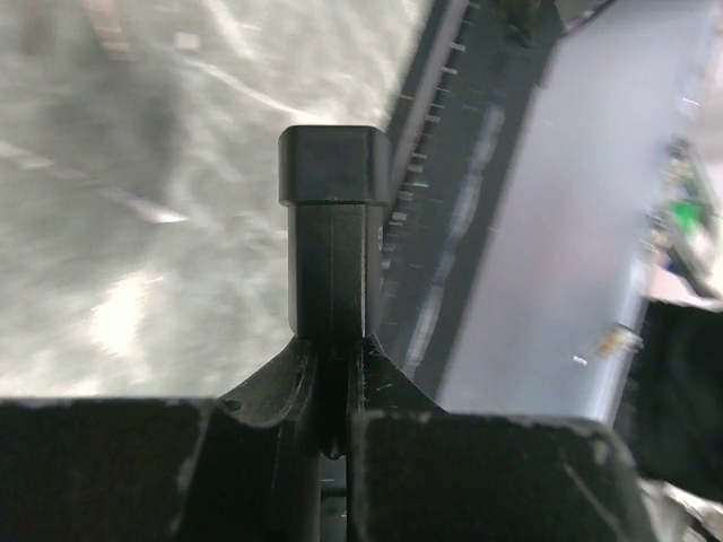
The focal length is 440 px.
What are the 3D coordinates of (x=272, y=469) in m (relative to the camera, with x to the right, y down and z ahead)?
(-0.010, 0.022, 0.051)

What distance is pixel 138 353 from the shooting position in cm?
23.0

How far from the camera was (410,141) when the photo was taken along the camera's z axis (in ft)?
1.080

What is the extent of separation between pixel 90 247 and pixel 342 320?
0.165 m

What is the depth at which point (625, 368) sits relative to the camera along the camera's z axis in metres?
0.710

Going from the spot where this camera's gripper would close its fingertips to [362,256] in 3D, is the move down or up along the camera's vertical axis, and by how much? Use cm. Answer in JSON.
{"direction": "up", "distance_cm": 2.1}

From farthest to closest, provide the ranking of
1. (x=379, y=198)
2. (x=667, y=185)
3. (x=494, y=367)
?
(x=667, y=185), (x=494, y=367), (x=379, y=198)

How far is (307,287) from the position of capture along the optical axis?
0.100 m

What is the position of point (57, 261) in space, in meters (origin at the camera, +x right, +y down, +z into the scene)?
(-0.139, -0.006, 0.200)

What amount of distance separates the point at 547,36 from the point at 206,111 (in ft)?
1.120

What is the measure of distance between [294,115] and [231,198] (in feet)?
0.210

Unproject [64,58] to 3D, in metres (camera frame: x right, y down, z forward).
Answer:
(-0.128, -0.094, 0.190)

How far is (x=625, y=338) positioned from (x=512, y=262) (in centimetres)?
31.1

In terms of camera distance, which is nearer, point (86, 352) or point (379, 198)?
point (379, 198)

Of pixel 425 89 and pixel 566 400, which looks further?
pixel 566 400

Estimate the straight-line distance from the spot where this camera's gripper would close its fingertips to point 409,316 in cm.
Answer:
21.0

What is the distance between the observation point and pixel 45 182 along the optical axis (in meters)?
0.193

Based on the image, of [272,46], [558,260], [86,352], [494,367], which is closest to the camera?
[86,352]

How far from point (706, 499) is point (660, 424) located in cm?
15.4

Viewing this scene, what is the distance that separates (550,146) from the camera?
0.447 meters

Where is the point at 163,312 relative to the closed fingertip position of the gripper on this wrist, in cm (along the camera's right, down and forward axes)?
(-9.9, 0.3, 8.5)

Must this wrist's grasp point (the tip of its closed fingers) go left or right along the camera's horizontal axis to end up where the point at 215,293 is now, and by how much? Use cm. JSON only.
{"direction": "left", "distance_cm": 7.6}

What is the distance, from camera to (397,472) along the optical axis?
32 mm

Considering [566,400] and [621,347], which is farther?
[621,347]

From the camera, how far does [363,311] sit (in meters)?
0.101

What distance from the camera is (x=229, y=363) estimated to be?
0.264m

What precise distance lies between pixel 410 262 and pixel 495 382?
18.9 centimetres
